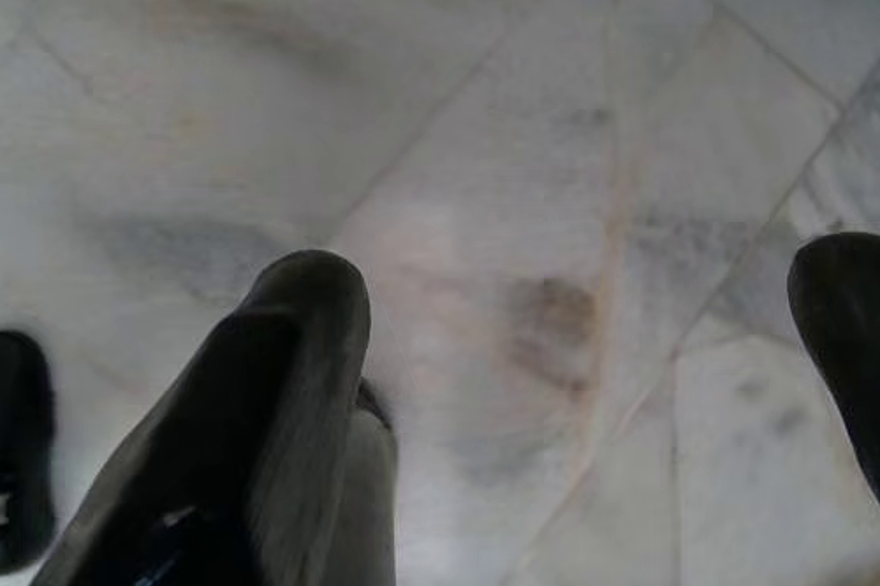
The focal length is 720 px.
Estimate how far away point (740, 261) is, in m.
0.70
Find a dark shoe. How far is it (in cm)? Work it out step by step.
Pixel: (6, 444)
Edges: (4, 331), (4, 574)
Span in pixels = 574 - 331 = 243 px
Actual span ~ 19.1 cm
Depth = focal length * actual span / span in pixels = 720 * 19.1 / 243 = 56.6 cm
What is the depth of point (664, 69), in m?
0.70
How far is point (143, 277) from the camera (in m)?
0.61
